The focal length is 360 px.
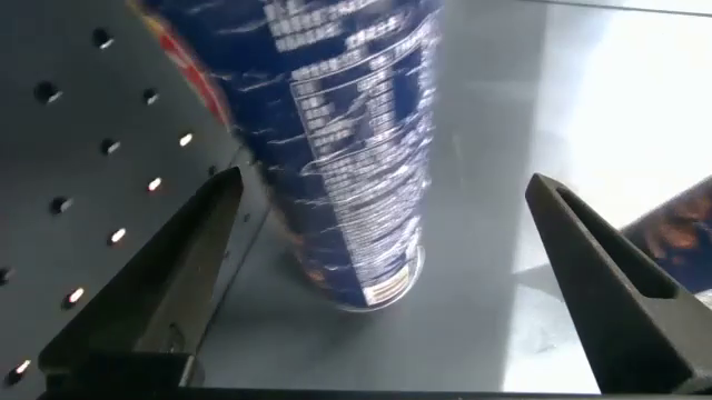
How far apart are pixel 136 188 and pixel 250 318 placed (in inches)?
3.80

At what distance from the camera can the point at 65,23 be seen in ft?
0.34

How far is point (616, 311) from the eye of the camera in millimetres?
80

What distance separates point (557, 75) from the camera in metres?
0.29

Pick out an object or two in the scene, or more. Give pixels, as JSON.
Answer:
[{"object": "back can", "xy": [356, 145]}]

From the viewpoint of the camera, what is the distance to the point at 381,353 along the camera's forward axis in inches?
7.27

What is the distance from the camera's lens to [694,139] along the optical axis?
24.1 centimetres

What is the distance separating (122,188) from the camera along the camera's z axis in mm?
136

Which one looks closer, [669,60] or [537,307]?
[537,307]

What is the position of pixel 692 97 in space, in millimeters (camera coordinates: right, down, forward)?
(242, -76, 261)

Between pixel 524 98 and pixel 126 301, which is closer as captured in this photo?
pixel 126 301

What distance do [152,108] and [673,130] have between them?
0.31 m

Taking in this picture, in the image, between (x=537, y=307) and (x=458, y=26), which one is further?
(x=458, y=26)

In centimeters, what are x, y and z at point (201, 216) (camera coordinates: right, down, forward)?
(-4.2, 0.3, 9.8)

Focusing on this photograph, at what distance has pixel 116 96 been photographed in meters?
0.12

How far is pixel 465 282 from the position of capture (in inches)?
7.90

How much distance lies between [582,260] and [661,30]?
33.0 centimetres

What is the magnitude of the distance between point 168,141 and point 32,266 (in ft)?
0.21
